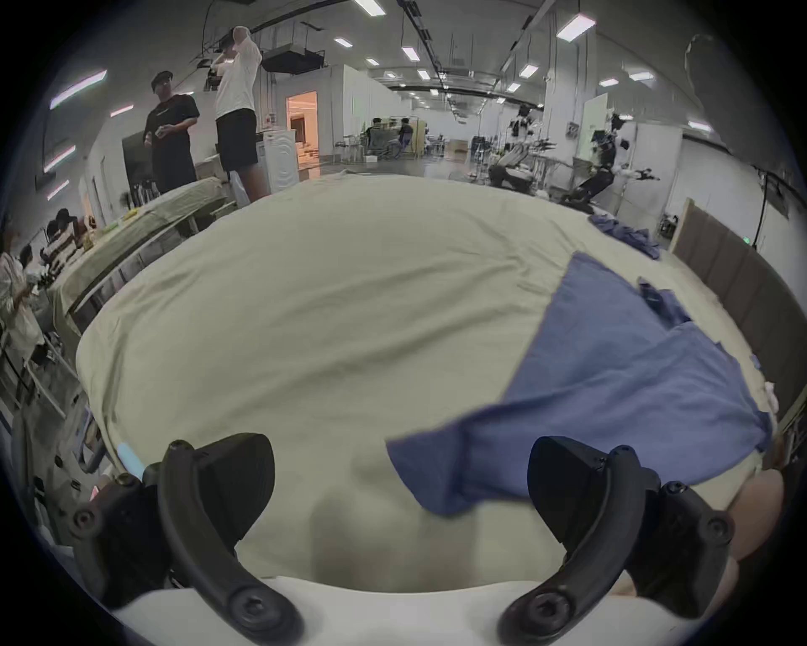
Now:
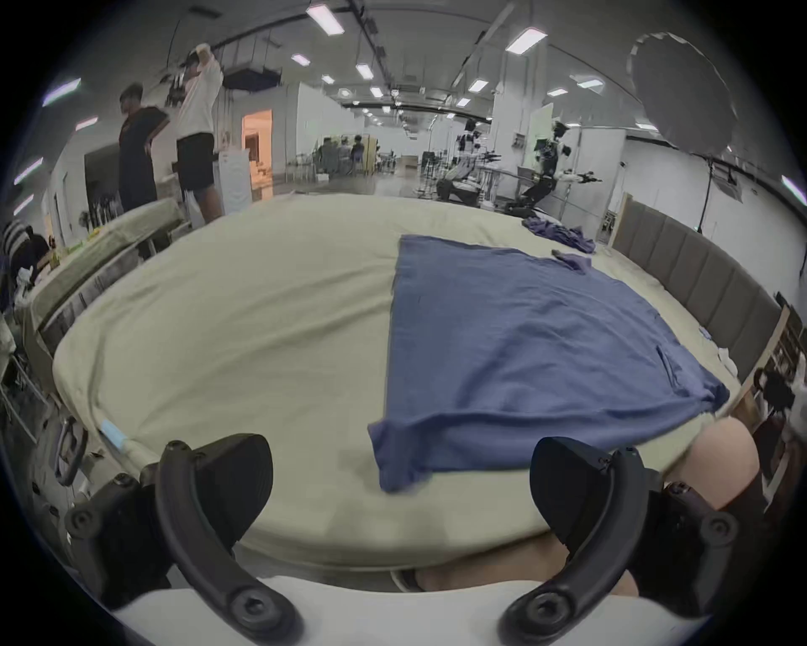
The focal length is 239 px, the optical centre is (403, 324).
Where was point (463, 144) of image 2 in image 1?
[517, 130]
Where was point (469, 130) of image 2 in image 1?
[523, 116]
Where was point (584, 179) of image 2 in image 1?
[642, 176]
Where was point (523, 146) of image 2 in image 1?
[576, 136]
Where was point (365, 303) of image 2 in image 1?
[459, 315]
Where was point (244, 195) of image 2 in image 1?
[291, 175]
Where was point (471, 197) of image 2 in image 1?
[524, 185]
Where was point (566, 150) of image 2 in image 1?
[624, 144]
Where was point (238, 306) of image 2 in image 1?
[290, 307]
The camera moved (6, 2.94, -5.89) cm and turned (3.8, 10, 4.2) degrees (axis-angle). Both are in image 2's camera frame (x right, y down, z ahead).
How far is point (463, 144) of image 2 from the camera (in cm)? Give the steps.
In image 1: (517, 130)
Lens distortion: too large to triangulate
Depth ≈ 315.6 cm
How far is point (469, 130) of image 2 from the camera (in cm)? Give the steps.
In image 1: (523, 116)
Lens distortion: too large to triangulate
Depth ≈ 311.2 cm
